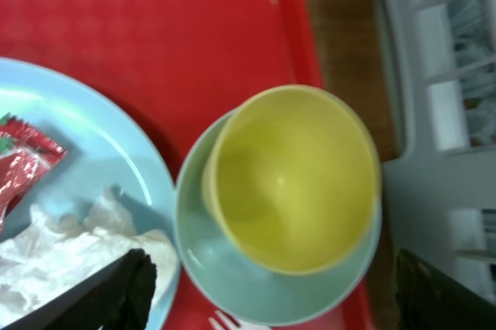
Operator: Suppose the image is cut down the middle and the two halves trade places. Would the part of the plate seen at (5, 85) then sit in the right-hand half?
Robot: yes
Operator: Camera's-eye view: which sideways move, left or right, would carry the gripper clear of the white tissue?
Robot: right
